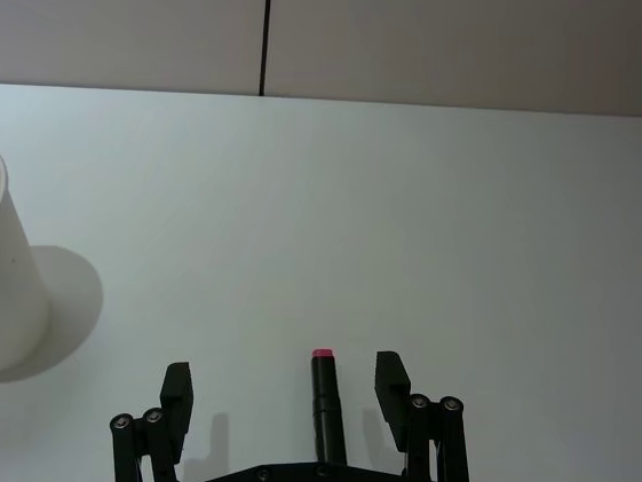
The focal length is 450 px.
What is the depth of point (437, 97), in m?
0.431
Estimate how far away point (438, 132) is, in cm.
41.8
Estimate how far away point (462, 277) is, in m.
0.332
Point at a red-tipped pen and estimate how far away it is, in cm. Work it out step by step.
Position in the image: (326, 405)
Edge pixels: (312, 408), (339, 407)
Span in pixels = √((339 - 312)² + (408 - 407)²) = 27 px
Actual span ≈ 1.5 cm
Distance from the camera = focal length × actual span / span in pixels = 450 × 1.5 / 27 = 25.0 cm
